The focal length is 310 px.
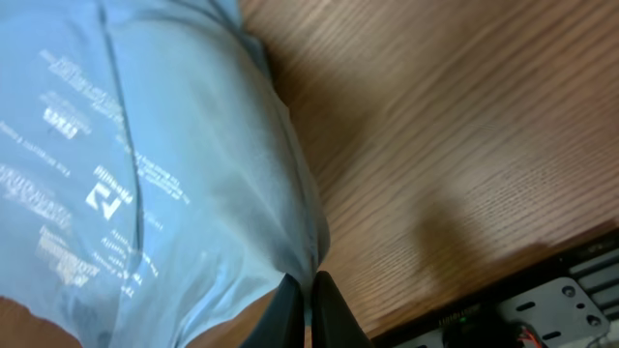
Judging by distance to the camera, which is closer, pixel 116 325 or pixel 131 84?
pixel 131 84

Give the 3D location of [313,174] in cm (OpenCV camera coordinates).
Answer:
(0.7, 0.2, 30.3)

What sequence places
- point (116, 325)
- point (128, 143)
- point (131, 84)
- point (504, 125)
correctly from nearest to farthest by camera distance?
point (504, 125), point (131, 84), point (128, 143), point (116, 325)

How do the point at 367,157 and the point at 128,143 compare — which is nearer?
the point at 367,157

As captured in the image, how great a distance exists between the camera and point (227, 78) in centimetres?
26.8

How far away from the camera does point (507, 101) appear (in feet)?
0.79

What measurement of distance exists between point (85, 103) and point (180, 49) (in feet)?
0.46

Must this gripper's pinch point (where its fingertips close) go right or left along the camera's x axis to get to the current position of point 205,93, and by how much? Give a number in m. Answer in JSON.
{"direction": "left", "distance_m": 0.091}

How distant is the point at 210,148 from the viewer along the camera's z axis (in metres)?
0.31

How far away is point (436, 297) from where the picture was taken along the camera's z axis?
32.5 centimetres

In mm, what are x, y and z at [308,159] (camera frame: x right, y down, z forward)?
(1, -13, 298)

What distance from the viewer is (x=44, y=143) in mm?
367

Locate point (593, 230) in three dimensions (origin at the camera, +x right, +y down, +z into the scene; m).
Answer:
(0.244, 0.049, 0.264)

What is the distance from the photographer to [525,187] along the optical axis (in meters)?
0.26

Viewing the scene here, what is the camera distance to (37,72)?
0.33m

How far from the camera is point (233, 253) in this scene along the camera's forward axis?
0.35 m

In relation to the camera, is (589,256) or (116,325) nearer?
(589,256)

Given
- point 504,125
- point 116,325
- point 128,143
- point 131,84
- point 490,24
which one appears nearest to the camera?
point 490,24

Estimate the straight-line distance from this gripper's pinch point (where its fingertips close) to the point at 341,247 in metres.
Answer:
0.24

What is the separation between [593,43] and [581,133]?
6.5cm

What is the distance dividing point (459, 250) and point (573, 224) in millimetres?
93

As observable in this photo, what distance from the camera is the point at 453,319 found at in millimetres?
293

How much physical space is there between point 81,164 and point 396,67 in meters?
0.36

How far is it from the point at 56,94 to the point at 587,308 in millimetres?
550

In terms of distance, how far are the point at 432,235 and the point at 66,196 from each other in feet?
1.43

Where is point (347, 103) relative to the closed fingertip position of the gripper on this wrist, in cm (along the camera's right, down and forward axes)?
(3.5, -9.4, 17.5)

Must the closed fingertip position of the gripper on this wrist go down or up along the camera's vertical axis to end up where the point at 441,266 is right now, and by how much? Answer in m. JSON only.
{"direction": "down", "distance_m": 0.058}
